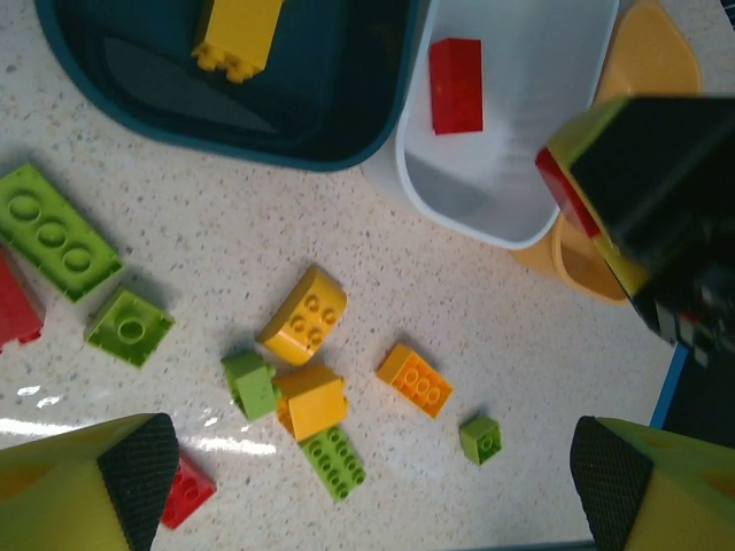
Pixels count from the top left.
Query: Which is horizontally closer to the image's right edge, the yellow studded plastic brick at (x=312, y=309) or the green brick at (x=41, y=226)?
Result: The yellow studded plastic brick.
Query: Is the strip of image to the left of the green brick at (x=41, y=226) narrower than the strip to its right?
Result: Yes.
